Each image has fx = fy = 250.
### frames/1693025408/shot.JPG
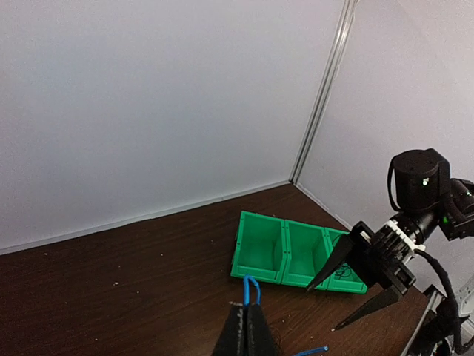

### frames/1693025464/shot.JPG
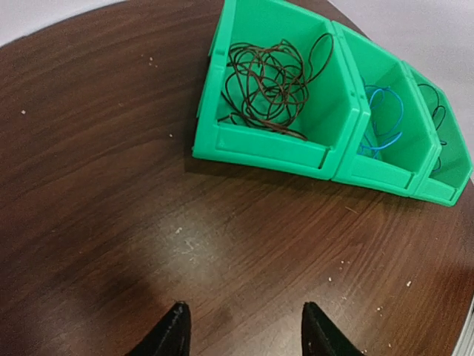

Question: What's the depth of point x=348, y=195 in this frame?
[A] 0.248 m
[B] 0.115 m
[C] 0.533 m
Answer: [A]

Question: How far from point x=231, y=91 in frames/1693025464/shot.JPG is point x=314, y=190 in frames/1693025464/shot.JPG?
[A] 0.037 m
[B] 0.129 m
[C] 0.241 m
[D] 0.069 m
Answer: [B]

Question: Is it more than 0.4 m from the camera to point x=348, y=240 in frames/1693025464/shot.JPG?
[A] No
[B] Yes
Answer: [A]

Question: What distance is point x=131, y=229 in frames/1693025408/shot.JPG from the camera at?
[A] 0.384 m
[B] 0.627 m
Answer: [B]

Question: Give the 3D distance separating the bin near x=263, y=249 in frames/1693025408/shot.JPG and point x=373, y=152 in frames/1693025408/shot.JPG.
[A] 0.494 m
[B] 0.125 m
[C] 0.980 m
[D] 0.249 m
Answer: [A]

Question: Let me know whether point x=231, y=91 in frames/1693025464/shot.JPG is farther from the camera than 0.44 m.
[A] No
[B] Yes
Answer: [A]

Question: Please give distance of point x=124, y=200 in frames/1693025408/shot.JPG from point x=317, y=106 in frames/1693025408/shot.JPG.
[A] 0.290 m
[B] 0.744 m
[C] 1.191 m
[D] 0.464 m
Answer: [B]

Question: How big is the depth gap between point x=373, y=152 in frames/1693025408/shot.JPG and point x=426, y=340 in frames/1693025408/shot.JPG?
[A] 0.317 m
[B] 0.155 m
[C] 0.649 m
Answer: [A]

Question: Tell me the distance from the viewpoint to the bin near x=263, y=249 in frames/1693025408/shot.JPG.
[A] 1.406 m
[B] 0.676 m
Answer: [B]

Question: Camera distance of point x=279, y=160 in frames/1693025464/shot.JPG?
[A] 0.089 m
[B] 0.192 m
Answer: [B]

